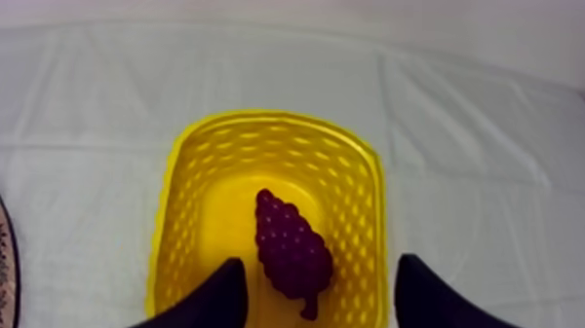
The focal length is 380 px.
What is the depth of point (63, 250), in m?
0.326
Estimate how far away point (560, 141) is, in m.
0.565
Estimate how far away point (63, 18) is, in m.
0.426
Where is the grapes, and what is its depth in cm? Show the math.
Pixel: (290, 252)
Edge pixels: (265, 273), (315, 231)
Size in the image = √((315 - 265)² + (273 - 231)²) = 65 px
True size ≈ 6.3 cm
Depth = focal length · true size / size in the image = 380 · 6.3 / 65 = 36.8 cm
